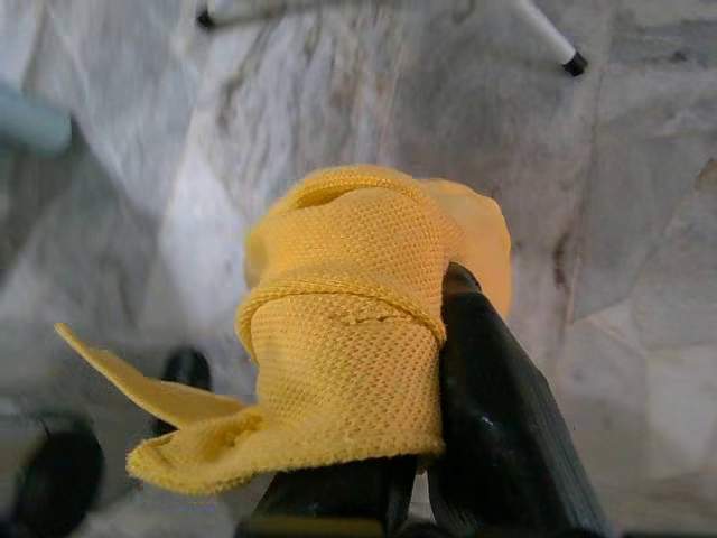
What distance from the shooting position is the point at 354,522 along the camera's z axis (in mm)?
69

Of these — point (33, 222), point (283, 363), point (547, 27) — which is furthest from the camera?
point (33, 222)

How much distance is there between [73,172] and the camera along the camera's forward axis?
785 mm

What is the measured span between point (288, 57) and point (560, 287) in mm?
582

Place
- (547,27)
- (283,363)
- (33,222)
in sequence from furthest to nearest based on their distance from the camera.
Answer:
(33,222), (547,27), (283,363)

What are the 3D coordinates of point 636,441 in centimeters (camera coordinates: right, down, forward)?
(41.1, 26.1, 65.9)

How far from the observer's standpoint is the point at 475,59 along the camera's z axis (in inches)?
28.97

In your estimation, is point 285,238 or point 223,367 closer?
point 285,238

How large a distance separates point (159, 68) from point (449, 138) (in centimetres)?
51.7

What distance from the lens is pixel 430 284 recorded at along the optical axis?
70mm

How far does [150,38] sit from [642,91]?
834 mm

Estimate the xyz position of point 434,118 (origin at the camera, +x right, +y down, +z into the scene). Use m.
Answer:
(0.123, -0.236, 0.730)

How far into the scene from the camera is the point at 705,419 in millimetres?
658

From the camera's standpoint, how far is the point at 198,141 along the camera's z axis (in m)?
0.76

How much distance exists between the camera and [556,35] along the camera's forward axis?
0.67 m

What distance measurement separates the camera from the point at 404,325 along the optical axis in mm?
61

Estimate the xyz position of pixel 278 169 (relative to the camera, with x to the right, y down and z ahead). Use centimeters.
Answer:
(-13.1, -15.4, 73.8)

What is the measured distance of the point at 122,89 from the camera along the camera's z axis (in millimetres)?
787

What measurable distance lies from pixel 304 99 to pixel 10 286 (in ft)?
1.98

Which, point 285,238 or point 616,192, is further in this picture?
point 616,192

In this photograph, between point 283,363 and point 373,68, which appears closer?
point 283,363

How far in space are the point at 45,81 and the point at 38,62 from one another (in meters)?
0.04

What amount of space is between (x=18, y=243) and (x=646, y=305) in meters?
1.05
